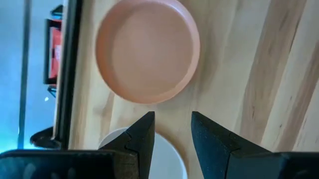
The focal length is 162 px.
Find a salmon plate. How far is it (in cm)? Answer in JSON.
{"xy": [147, 49], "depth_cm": 28.8}
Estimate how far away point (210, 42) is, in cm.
26.0
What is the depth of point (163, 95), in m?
0.29
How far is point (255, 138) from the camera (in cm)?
25.8
